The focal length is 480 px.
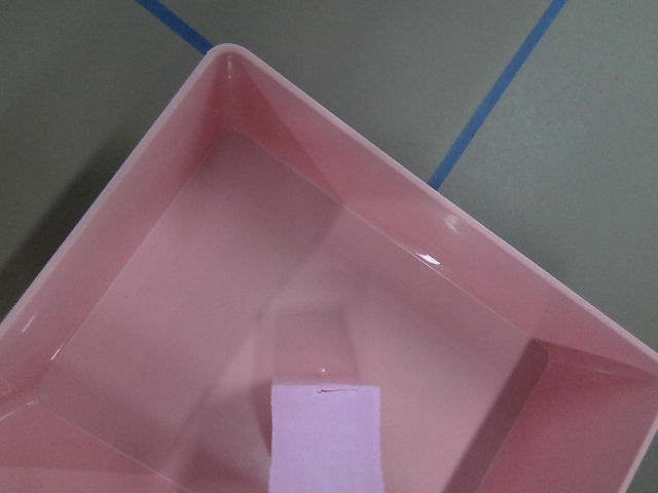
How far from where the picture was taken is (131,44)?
0.329 metres

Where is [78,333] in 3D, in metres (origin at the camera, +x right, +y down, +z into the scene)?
(-0.163, 0.055, 0.311)

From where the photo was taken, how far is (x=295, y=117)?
0.878ft

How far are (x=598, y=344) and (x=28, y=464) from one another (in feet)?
1.145

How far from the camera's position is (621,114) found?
400mm

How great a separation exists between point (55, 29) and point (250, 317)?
0.236 metres

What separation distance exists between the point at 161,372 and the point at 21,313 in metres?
0.121

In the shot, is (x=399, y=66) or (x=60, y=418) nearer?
(x=60, y=418)

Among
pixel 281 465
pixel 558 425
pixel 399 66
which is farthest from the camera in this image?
pixel 399 66

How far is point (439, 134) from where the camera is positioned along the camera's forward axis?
36.9cm

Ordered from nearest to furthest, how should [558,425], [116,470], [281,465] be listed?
[281,465] → [116,470] → [558,425]

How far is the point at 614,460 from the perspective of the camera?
0.929ft

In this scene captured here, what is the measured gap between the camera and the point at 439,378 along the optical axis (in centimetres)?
35.6

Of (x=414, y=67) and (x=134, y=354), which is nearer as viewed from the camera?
(x=134, y=354)

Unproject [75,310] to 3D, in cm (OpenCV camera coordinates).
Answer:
(-15.0, 3.7, 28.3)

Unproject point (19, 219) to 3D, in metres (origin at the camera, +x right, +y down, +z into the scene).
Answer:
(-0.202, -0.019, 0.310)

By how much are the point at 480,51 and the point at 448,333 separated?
223 millimetres

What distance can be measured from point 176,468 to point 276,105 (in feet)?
0.800

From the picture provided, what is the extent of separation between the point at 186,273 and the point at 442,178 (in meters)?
0.202

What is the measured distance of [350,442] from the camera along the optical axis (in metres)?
0.283

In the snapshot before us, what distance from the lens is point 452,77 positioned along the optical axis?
0.373m

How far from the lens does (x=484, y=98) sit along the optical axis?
37.8 cm
